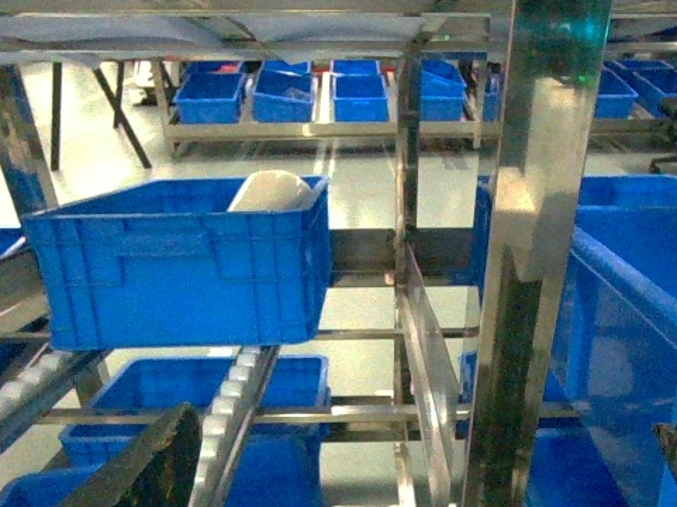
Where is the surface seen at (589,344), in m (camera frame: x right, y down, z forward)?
(0.212, 0.077, 0.463)

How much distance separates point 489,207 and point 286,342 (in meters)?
0.465

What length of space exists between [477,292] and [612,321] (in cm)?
16.7

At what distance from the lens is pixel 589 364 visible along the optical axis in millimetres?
465

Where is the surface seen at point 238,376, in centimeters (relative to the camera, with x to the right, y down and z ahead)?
(-10.9, 13.6, 63.2)

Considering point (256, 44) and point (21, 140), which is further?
point (21, 140)

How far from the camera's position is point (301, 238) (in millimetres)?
659

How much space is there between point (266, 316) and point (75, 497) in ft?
1.984

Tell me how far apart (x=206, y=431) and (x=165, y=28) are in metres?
0.391

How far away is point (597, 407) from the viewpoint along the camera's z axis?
44.7 cm

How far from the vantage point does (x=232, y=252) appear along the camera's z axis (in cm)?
65.5

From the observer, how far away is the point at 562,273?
0.261m

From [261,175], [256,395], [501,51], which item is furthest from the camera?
[261,175]

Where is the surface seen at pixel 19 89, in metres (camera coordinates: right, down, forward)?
(-0.505, -0.259, 0.979)

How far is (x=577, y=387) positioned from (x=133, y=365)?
98.2 cm

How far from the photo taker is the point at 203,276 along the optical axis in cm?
66.3

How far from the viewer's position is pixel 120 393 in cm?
116.6

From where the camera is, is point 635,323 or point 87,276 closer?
point 635,323

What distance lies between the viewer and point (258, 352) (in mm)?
694

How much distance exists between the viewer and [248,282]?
66.6cm

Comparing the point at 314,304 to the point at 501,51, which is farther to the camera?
the point at 314,304

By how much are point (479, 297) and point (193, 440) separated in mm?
218

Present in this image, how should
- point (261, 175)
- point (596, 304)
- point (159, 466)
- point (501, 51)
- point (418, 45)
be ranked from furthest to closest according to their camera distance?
1. point (261, 175)
2. point (418, 45)
3. point (596, 304)
4. point (501, 51)
5. point (159, 466)
